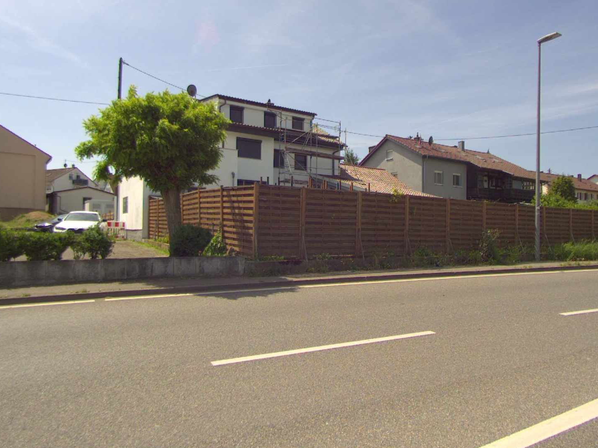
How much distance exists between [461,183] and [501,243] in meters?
29.0

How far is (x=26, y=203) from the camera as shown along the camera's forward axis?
46.4 metres

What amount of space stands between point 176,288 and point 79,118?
4.66 meters

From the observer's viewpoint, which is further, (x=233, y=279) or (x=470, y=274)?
(x=470, y=274)

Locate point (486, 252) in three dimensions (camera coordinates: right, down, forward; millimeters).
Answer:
(6474, 926, 14283)

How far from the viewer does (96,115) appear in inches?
369

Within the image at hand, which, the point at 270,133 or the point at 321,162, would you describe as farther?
the point at 321,162

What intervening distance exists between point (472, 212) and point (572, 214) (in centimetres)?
655

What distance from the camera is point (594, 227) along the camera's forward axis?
18.8 m

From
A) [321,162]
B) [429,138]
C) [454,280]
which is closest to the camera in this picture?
[454,280]

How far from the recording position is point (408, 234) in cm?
1287

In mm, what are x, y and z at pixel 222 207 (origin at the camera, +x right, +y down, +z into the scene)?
(-2160, -434, 11477)

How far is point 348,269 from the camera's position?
10.8 meters

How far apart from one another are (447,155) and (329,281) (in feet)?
114

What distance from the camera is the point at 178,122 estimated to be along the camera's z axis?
9.01 metres

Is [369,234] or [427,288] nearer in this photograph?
[427,288]

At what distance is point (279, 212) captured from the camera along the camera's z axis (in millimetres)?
10560

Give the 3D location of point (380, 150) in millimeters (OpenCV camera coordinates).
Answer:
(8516, -7480, 43172)

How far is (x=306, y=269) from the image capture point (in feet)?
34.1

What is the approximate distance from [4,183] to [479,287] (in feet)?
170

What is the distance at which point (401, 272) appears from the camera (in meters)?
10.7

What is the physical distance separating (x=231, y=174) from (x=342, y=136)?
36.2ft

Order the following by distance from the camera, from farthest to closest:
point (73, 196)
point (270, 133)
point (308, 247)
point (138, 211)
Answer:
1. point (73, 196)
2. point (270, 133)
3. point (138, 211)
4. point (308, 247)
